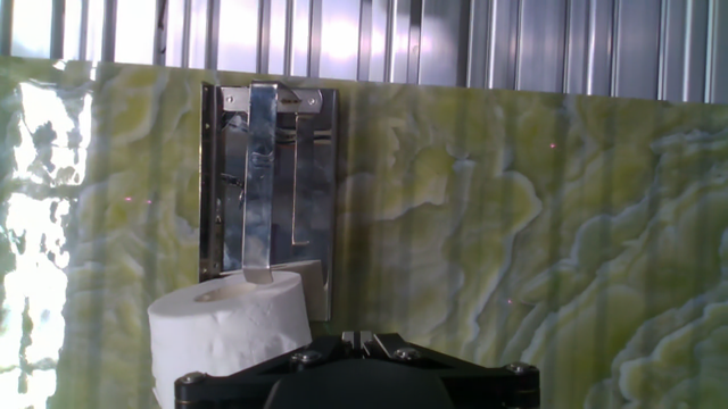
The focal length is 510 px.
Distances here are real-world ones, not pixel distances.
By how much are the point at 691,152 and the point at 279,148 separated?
0.329m

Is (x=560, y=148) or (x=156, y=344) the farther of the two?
(x=560, y=148)

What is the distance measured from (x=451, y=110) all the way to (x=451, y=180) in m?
0.055

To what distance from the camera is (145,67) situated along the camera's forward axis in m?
0.398

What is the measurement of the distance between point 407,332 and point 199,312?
0.177 meters

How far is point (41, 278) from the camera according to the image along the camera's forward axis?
0.398 meters

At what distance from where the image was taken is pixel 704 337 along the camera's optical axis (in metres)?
0.417

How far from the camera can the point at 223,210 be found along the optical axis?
15.59 inches

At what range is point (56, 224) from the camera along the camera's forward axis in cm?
39.7

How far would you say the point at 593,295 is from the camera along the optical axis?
1.354ft

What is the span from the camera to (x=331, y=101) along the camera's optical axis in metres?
0.396

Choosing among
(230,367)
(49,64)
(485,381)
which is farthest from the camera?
(49,64)

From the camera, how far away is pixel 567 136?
1.350 ft

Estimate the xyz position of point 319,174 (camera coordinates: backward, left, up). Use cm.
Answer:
(-39.8, 3.8, 2.0)

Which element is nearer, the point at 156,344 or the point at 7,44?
the point at 156,344

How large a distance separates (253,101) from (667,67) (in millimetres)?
332

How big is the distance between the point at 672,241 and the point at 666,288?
0.038 metres

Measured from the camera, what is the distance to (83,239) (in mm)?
398

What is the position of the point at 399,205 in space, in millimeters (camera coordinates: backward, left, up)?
(-407, -26, -4)

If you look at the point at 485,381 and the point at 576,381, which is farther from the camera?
the point at 576,381

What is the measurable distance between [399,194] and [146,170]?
0.198 m

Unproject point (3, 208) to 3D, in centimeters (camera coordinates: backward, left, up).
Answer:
(-39.5, 27.9, -0.6)

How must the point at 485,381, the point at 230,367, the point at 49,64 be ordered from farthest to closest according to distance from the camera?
the point at 49,64 → the point at 230,367 → the point at 485,381
